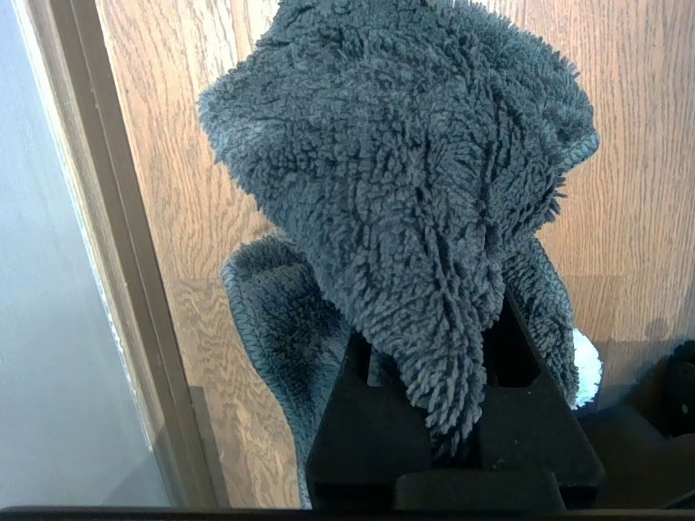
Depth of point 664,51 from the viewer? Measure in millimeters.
400 mm from the camera.
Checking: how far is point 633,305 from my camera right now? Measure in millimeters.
500 mm.
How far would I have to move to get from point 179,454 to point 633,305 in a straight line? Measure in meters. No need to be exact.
About 0.56 m, straight-line.
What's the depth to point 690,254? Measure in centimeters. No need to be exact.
Around 47 cm.
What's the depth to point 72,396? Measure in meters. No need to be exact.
I'd estimate 0.43 m.
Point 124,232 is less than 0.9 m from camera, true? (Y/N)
Y.
